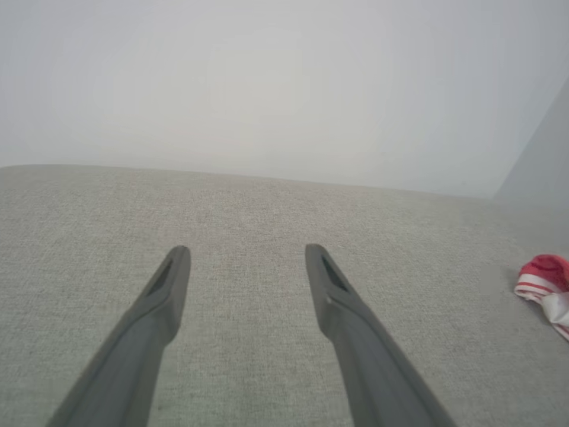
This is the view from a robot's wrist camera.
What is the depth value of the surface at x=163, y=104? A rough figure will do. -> Around 20 in
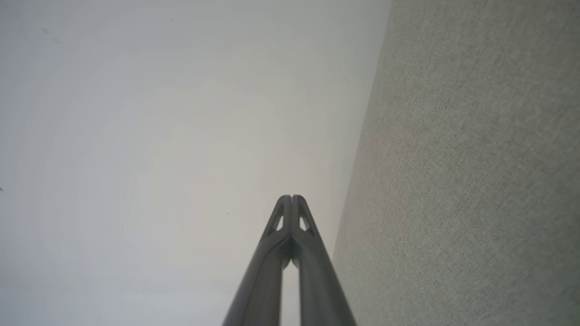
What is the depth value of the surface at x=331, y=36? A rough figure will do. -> Around 19 in
